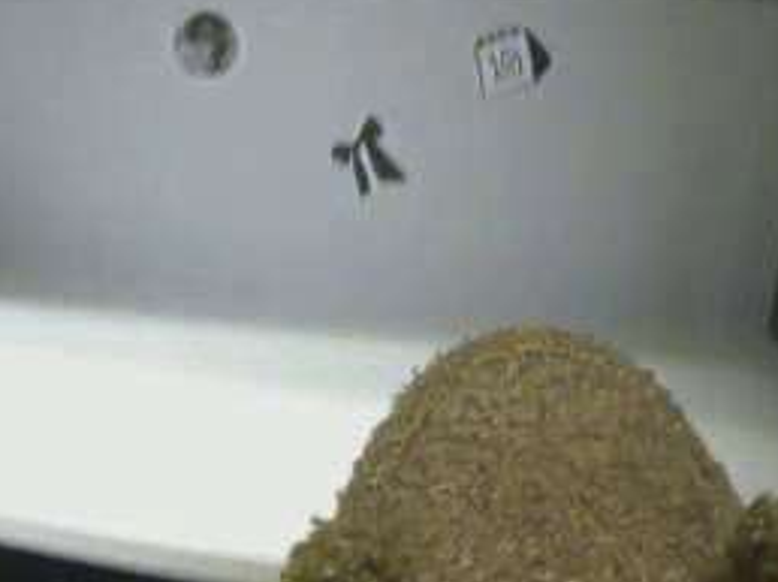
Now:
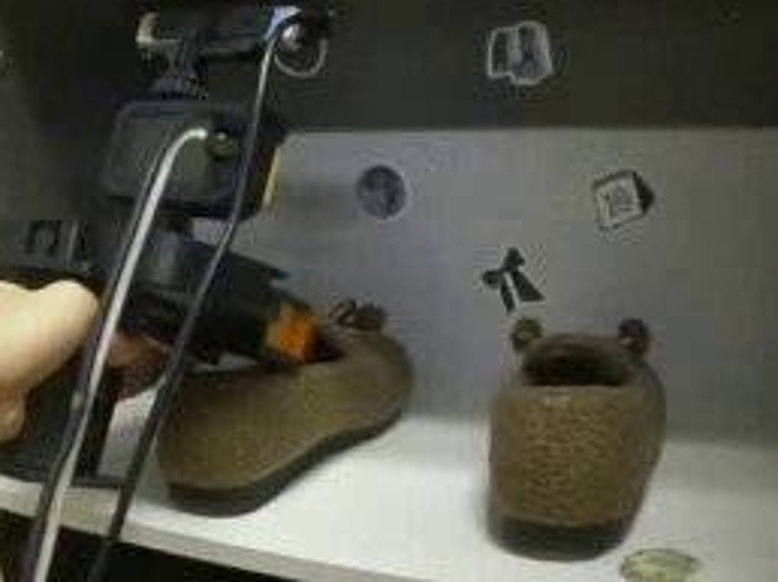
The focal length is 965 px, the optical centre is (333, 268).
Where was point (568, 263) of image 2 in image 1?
[438, 135]
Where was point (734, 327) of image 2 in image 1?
[634, 213]
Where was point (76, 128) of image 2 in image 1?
out of view
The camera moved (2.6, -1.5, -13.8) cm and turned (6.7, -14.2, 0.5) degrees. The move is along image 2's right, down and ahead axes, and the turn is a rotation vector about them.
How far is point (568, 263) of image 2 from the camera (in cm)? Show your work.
Same point in image 1: (438, 135)
Lens distortion: too large to triangulate
Depth ≈ 64.0 cm
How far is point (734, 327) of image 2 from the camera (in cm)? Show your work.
Same point in image 1: (634, 213)
Lens distortion: too large to triangulate
Depth ≈ 59.8 cm
